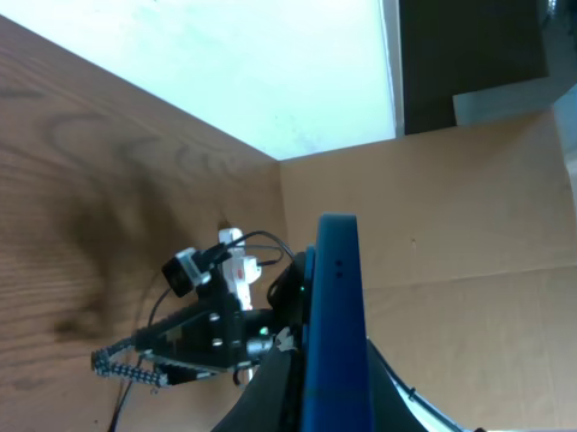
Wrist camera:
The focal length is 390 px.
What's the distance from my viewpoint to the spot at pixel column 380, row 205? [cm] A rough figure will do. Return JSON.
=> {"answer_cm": 107}
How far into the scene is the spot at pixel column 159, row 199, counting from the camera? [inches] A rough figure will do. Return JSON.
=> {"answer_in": 24}
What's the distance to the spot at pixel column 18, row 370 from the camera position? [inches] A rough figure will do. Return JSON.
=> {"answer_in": 14}
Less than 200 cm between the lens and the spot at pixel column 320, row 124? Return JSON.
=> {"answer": true}
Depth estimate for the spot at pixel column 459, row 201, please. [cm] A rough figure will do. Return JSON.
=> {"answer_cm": 99}
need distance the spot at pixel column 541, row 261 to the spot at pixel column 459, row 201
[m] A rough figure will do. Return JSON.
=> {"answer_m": 0.25}
